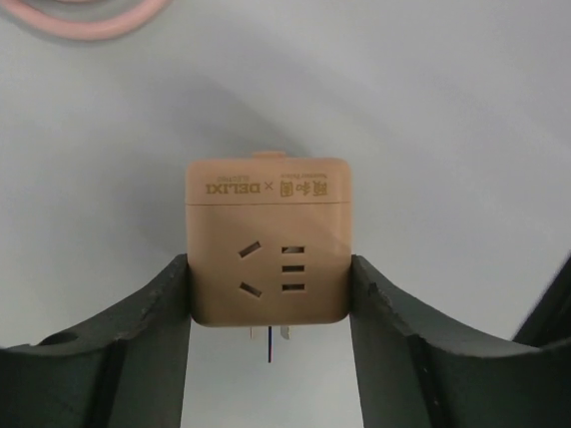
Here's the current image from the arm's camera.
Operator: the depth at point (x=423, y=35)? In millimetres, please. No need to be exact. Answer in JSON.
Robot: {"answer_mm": 181}
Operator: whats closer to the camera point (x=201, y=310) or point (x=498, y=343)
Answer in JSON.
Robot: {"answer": "point (x=498, y=343)"}
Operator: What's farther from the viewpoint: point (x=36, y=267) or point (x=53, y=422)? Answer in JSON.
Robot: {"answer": "point (x=36, y=267)"}
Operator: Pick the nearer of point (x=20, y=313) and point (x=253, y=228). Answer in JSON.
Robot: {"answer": "point (x=253, y=228)"}
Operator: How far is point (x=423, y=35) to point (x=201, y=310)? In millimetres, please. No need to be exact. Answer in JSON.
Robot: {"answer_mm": 156}
